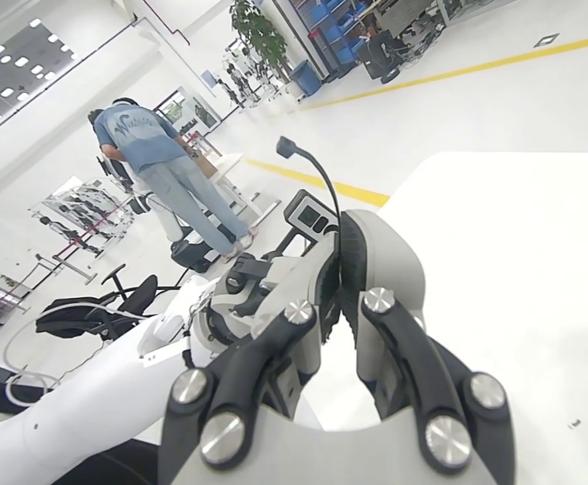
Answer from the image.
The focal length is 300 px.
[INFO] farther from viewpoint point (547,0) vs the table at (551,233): point (547,0)
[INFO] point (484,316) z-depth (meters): 0.4
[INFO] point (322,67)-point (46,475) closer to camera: point (46,475)
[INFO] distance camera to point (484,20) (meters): 2.7
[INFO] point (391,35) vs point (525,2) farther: point (391,35)
